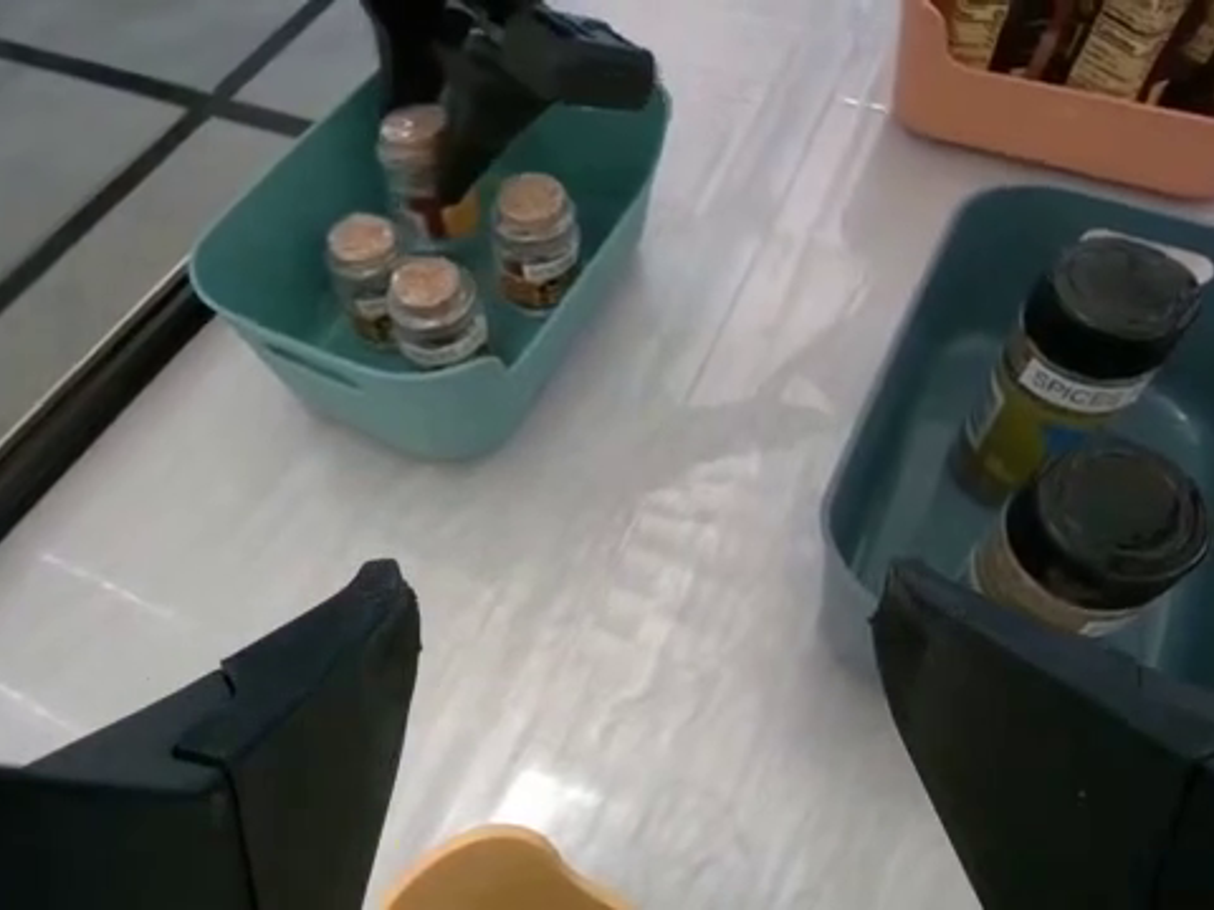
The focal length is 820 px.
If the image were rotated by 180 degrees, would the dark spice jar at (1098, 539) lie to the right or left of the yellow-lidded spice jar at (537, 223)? left
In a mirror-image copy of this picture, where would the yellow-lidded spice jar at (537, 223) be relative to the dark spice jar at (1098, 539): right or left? right
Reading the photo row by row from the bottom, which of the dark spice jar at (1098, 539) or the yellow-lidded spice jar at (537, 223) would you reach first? the dark spice jar
